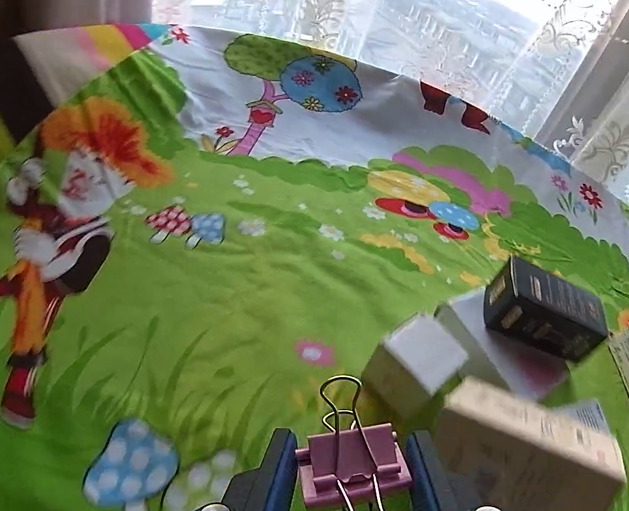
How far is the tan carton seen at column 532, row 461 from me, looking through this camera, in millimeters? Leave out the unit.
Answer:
134
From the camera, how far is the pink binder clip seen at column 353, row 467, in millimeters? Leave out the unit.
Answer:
102
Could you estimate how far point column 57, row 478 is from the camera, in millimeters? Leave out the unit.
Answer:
147
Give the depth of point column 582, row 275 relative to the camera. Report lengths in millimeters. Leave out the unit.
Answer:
379
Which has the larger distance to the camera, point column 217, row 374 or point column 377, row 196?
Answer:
point column 377, row 196
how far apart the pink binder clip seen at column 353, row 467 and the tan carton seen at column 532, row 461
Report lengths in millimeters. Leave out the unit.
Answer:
93
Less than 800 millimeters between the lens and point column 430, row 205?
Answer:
Yes.
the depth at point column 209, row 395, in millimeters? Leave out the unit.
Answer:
203
